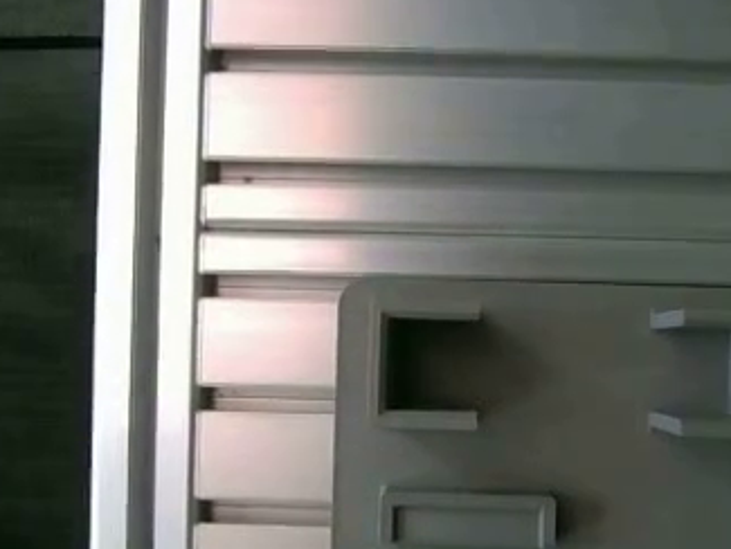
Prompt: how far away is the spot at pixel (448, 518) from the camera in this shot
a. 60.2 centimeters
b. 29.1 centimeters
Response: b. 29.1 centimeters

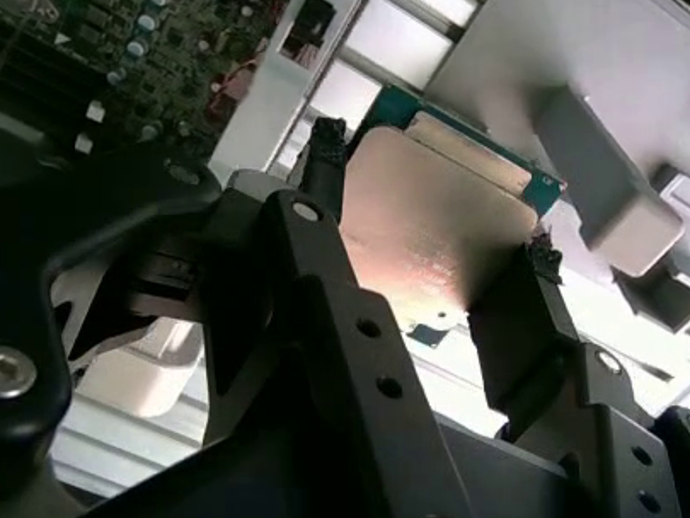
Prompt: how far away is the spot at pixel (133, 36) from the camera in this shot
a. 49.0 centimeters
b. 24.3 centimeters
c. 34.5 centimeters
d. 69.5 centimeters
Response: c. 34.5 centimeters

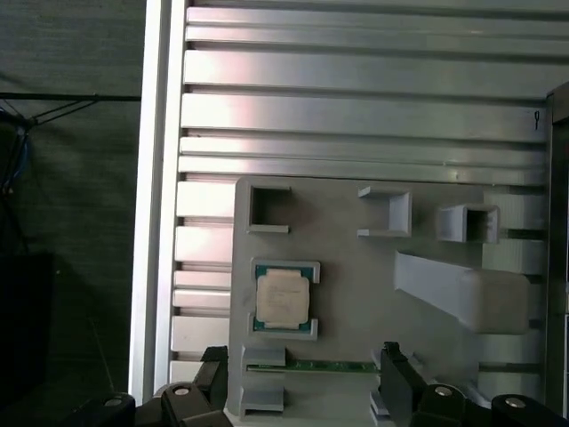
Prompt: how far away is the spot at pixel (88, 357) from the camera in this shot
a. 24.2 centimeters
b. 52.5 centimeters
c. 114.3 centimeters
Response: c. 114.3 centimeters

